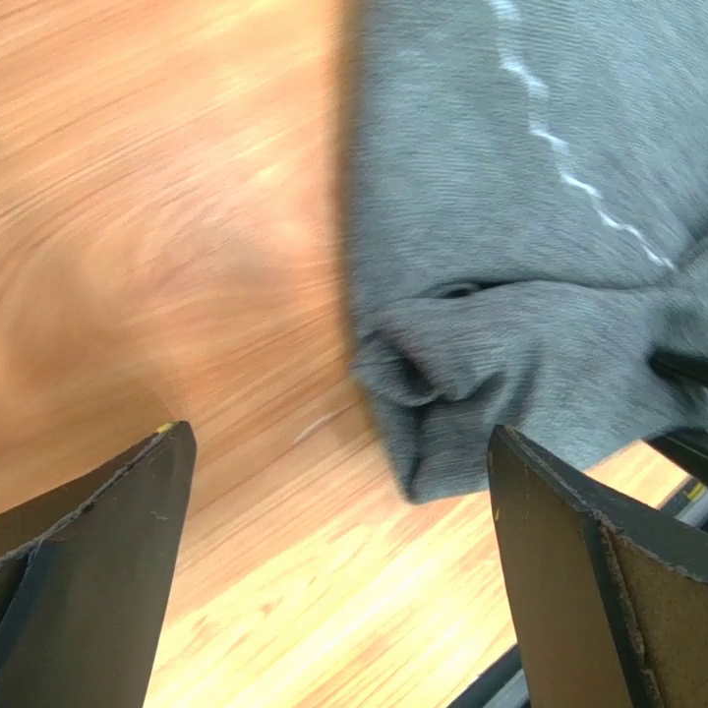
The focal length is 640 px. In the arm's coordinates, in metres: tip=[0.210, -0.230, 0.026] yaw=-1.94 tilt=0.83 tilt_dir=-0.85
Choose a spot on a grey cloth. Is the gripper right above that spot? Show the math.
Grey cloth: pixel (623, 150)
Where the gripper would land: (302, 419)
Gap right in the image ≈ 0.111 m
Gap up in the image ≈ 0.077 m
Image right, in the arm's axes = (cos(yaw), sin(yaw)) = (cos(-1.94), sin(-1.94)) = (-0.361, -0.933)
Image up, in the arm's axes = (-sin(yaw), cos(yaw)) = (0.933, -0.361)
Move = gap right * image right + gap up * image up = 0.111 * (-0.361, -0.933) + 0.077 * (0.933, -0.361) = (0.032, -0.131) m
Target = tip + move = (0.210, -0.230) + (0.032, -0.131) = (0.242, -0.361) m
Distance to move = sqrt(0.032^2 + (-0.131)^2) = 0.135 m
Lined up (within 0.02 m)? 0.135 >= 0.02, so no
